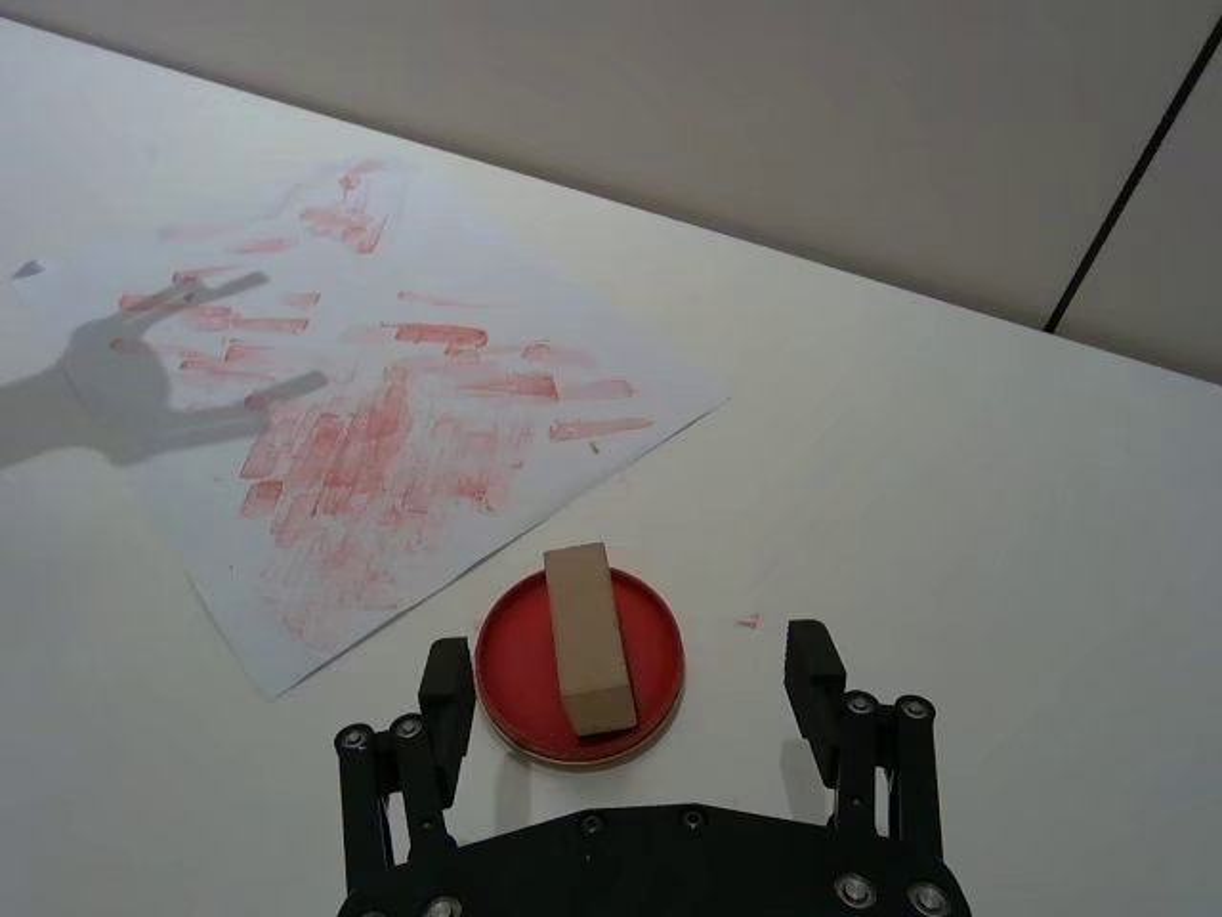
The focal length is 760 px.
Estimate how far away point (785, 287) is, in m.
0.382
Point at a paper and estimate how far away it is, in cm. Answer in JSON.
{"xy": [482, 396], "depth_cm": 32.6}
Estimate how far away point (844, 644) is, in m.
0.252
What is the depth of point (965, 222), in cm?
35.3
